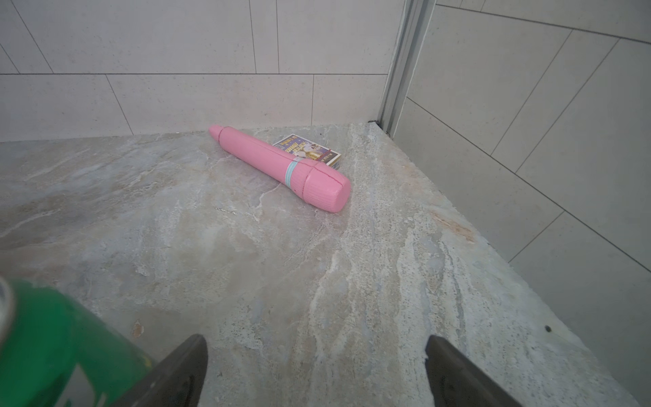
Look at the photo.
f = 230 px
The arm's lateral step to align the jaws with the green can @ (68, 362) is 8.1 cm to the left.
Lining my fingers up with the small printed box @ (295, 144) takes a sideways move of 3.2 cm to the left.
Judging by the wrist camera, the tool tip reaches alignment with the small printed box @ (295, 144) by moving up.
